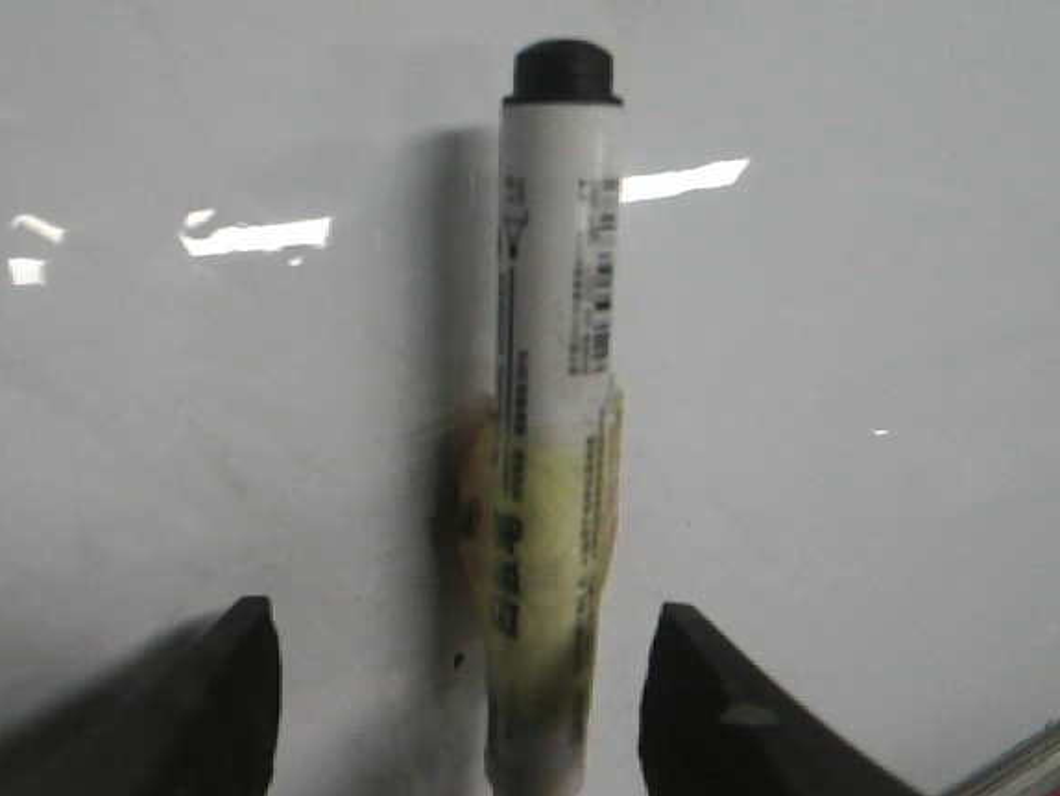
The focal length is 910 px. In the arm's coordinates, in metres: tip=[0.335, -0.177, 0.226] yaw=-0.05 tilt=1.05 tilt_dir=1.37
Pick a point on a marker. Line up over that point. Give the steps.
Marker: pixel (560, 409)
Spot straight below the gripper: (390, 768)
Error right in the picture ≈ 0.006 m
Error up in the picture ≈ 0.026 m
Picture right, in the arm's axes = (cos(yaw), sin(yaw)) = (cos(-0.05), sin(-0.05)) = (0.999, -0.050)
Picture up, in the arm's axes = (-sin(yaw), cos(yaw)) = (0.050, 0.999)
Move = error right · picture right + error up · picture up = 0.006 · (0.999, -0.050) + 0.026 · (0.050, 0.999) = (0.007, 0.026) m
New position = tip + move = (0.335, -0.177) + (0.007, 0.026) = (0.342, -0.151) m
Length of the move = √(0.007² + 0.026²) = 0.027 m
Lined up before moving (within 0.02 m)? 0.027 ≥ 0.02, so no
